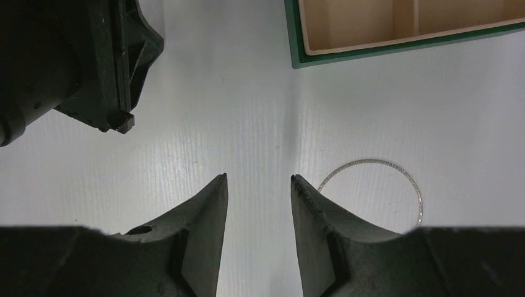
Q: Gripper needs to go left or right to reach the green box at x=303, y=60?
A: right
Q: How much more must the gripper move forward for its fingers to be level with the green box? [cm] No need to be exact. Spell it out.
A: seven centimetres
